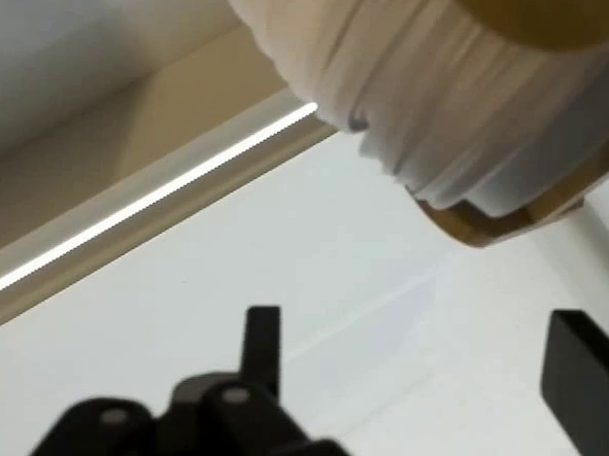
farther target (point (x=534, y=402), point (x=527, y=27)):
point (x=534, y=402)
farther of point (x=436, y=176) and point (x=508, y=359):
point (x=508, y=359)
direct distance point (x=464, y=343)–point (x=156, y=242) (centimetres):
40
point (x=555, y=437) camera range (centimetres):
86
point (x=464, y=343) z-depth (centimetres):
88
